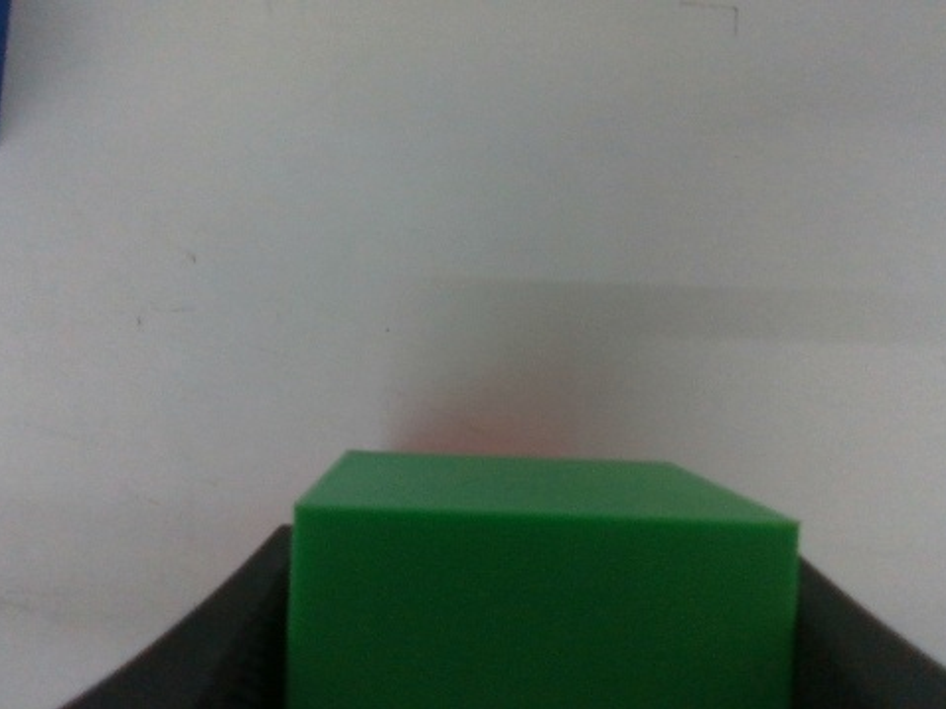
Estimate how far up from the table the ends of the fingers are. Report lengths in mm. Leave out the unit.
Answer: 94
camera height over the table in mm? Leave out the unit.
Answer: 215
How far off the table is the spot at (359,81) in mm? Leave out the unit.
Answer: 0
